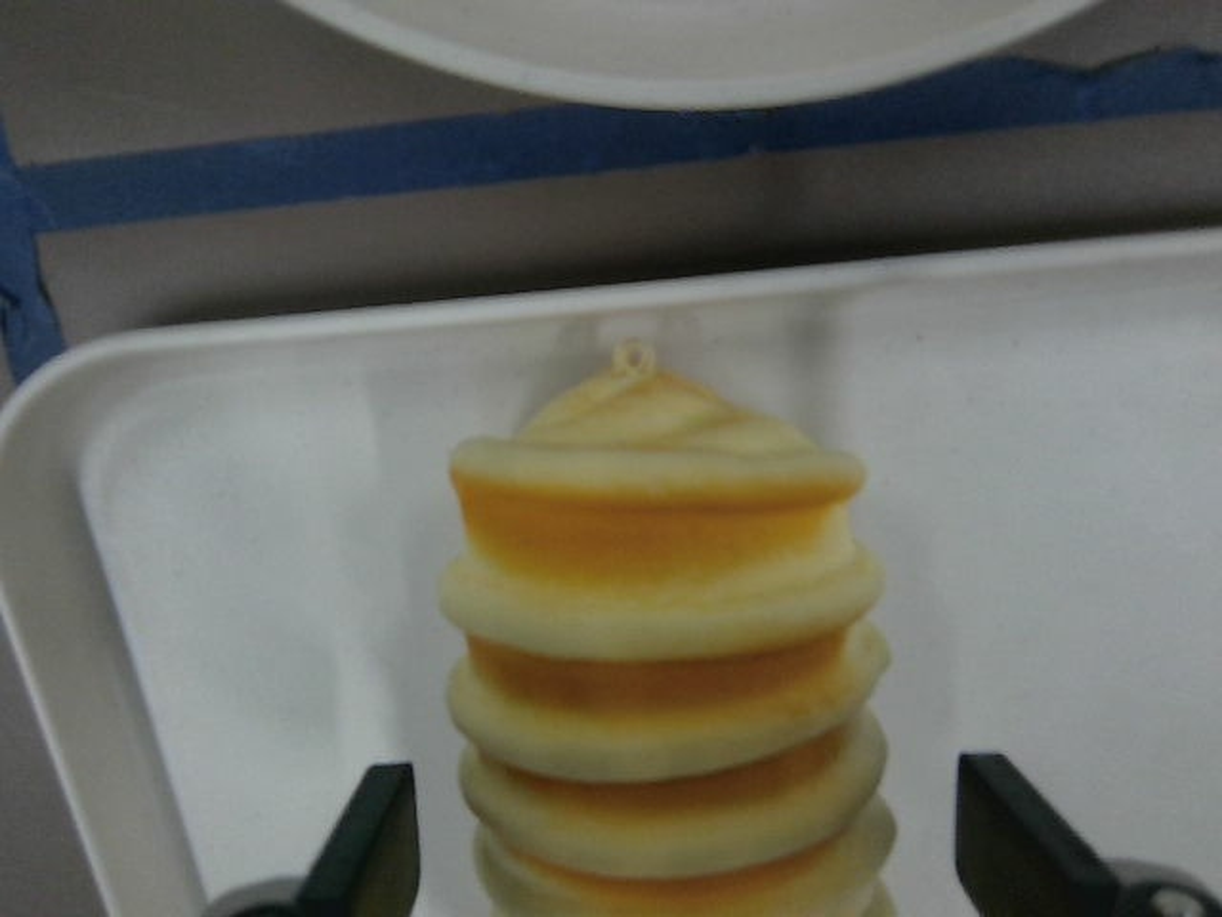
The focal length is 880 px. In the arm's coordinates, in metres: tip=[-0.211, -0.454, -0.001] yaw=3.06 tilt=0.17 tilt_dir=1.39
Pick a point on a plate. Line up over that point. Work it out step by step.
Plate: at (613, 52)
Where the gripper would land: (681, 772)
Gap right in the image ≈ -0.010 m
Gap up in the image ≈ 0.119 m
Image right, in the arm's axes = (cos(yaw), sin(yaw)) = (cos(3.06), sin(3.06)) = (-0.997, 0.082)
Image up, in the arm's axes = (-sin(yaw), cos(yaw)) = (-0.082, -0.997)
Move = gap right × image right + gap up × image up = -0.010 × (-0.997, 0.082) + 0.119 × (-0.082, -0.997) = (0.000, -0.119) m
Target = tip + move = (-0.211, -0.454) + (0.000, -0.119) = (-0.211, -0.573) m
Distance to move = √(0.000² + (-0.119)²) = 0.119 m
Lined up before the move (within 0.02 m)? 0.119 ≥ 0.02, so no
